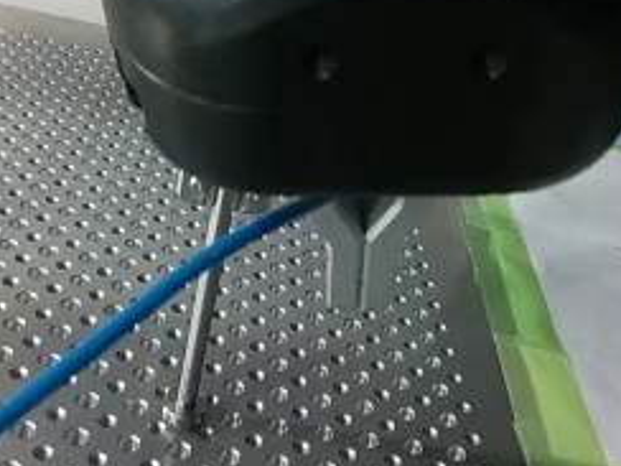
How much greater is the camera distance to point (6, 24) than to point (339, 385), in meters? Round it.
~0.29 m.
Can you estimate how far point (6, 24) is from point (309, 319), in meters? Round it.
~0.41 m.
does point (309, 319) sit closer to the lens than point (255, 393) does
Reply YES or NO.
NO.
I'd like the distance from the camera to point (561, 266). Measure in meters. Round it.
~0.52 m.
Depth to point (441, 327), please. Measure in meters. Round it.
~0.42 m.
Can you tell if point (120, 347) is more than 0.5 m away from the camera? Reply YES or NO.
NO.
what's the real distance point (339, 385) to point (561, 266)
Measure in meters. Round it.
~0.22 m.
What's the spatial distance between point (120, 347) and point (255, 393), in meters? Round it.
~0.06 m.
